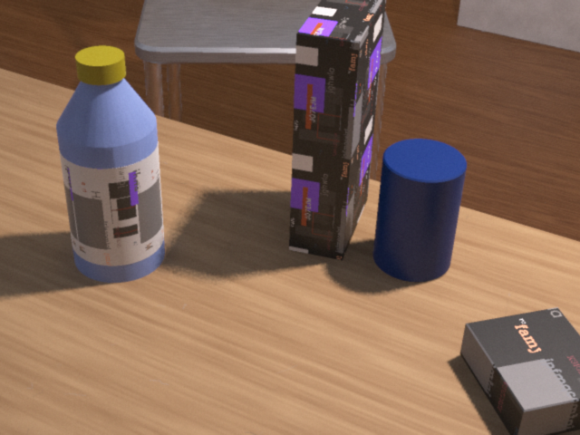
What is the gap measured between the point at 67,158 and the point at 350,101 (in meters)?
0.185

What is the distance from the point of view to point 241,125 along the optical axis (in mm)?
2193

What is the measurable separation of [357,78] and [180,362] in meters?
0.210

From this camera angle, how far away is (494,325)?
1.809 feet

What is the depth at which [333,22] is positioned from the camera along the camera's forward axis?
573mm

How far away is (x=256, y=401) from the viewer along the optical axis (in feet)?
1.743

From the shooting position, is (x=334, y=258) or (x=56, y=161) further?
(x=56, y=161)

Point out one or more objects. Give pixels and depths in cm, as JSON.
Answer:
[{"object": "bottle", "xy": [111, 172], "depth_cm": 56.8}, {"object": "box", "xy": [540, 373], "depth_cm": 51.8}, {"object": "cylinder", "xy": [418, 208], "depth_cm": 59.2}]

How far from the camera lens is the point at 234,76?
95.08 inches

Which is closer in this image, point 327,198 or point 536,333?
point 536,333

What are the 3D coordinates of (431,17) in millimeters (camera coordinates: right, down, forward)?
(446, -628, 2800)

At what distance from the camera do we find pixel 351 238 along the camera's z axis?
0.666m

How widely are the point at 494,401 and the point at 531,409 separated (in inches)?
1.41

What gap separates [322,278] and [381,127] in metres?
1.612

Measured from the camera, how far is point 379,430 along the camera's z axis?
1.689 ft

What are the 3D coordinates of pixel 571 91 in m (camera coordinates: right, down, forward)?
(0.760, -0.341, 2.402)

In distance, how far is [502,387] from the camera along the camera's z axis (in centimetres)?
51.5

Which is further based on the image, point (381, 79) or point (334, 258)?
point (381, 79)
